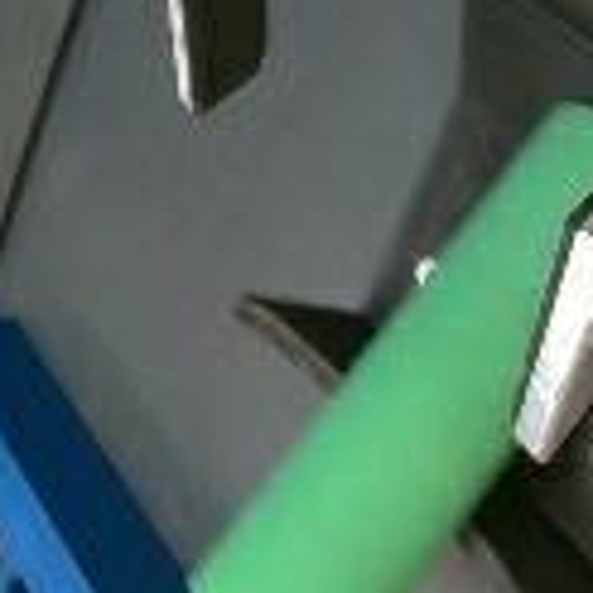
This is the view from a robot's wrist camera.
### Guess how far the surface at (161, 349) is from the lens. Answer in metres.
0.353 metres

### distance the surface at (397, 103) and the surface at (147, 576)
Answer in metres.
0.182 metres

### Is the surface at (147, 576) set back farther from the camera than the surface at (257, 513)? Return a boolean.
true

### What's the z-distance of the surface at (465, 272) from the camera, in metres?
0.202 metres

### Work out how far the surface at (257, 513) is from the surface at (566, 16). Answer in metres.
0.136 metres

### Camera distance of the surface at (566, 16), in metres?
0.217 metres

